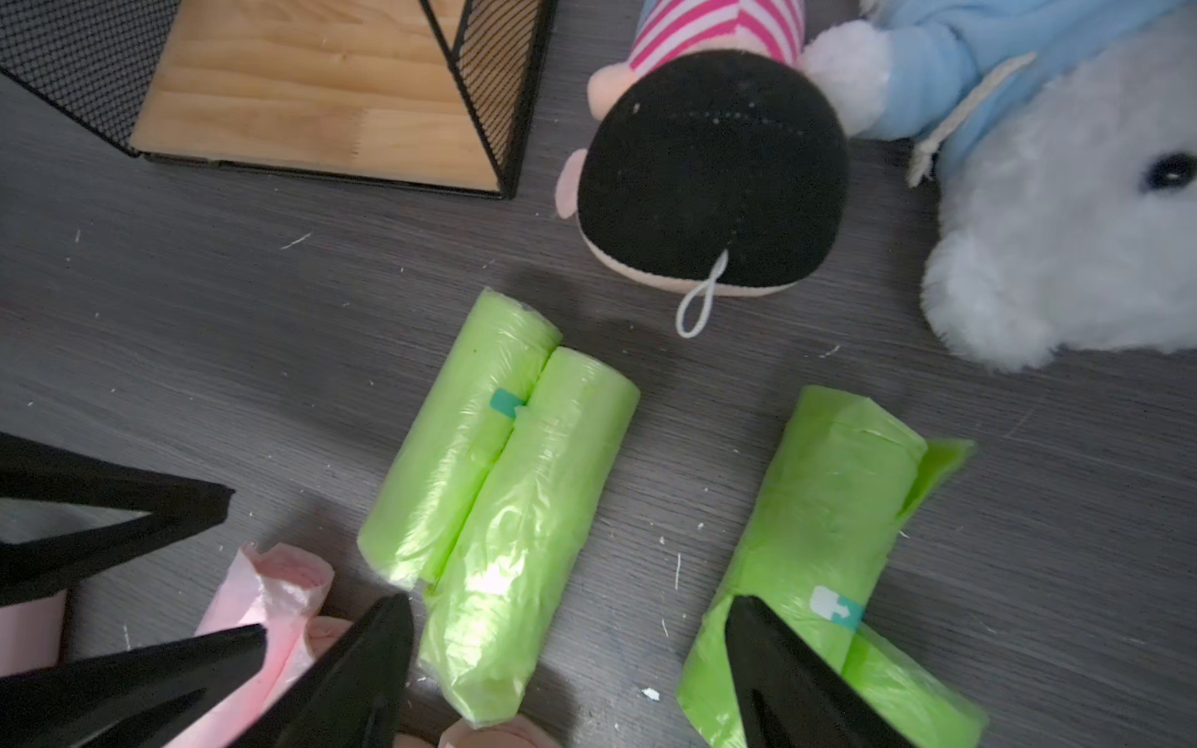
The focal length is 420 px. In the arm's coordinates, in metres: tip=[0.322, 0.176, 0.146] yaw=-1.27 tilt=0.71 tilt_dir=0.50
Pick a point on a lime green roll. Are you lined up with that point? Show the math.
Lime green roll: at (854, 474)
Spot straight below the gripper: (620, 539)
Gap right in the image ≈ 0.098 m
Gap up in the image ≈ 0.031 m
Image right, in the arm's axes = (cos(yaw), sin(yaw)) = (cos(-1.27), sin(-1.27)) = (0.296, -0.955)
Image up, in the arm's axes = (-sin(yaw), cos(yaw)) = (0.955, 0.296)
Move = gap right × image right + gap up × image up = 0.098 × (0.296, -0.955) + 0.031 × (0.955, 0.296) = (0.059, -0.084) m
Goal = tip + move = (0.322, 0.176) + (0.059, -0.084) = (0.381, 0.092) m
Distance to move = √(0.059² + (-0.084)²) = 0.103 m
Lined up (within 0.02 m)? 0.103 ≥ 0.02, so no
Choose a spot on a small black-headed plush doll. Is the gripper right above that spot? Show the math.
Small black-headed plush doll: at (704, 191)
Spot straight below the gripper: (620, 539)
Gap right in the image ≈ 0.040 m
Gap up in the image ≈ 0.126 m
Image right, in the arm's axes = (cos(yaw), sin(yaw)) = (cos(-1.27), sin(-1.27)) = (0.296, -0.955)
Image up, in the arm's axes = (-sin(yaw), cos(yaw)) = (0.955, 0.296)
Move = gap right × image right + gap up × image up = 0.040 × (0.296, -0.955) + 0.126 × (0.955, 0.296) = (0.132, -0.001) m
Goal = tip + move = (0.322, 0.176) + (0.132, -0.001) = (0.454, 0.175) m
Distance to move = √(0.132² + (-0.001)²) = 0.132 m
Lined up (within 0.02 m)? 0.132 ≥ 0.02, so no
